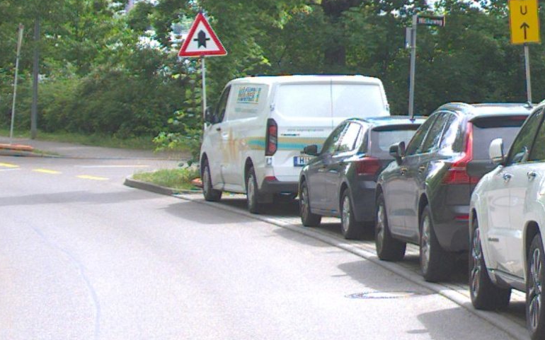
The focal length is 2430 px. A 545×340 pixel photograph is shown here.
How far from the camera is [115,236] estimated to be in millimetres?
31890

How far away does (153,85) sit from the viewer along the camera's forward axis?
59879mm

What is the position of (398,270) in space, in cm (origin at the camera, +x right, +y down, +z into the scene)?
(128, 102, 2463)

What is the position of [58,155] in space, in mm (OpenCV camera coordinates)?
(-4895, -342, 56006)

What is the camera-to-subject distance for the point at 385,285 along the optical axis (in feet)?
74.9

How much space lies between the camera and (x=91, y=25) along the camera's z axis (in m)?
71.8

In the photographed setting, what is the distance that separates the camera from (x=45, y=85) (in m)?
66.6

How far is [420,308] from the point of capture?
2018 cm

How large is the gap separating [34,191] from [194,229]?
1100 centimetres

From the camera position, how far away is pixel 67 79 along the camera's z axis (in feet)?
230

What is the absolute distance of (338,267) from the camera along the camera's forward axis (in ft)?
83.7

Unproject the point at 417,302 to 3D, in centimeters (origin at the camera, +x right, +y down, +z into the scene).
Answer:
(126, 114, 2097)

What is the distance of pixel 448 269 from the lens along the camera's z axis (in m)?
22.3
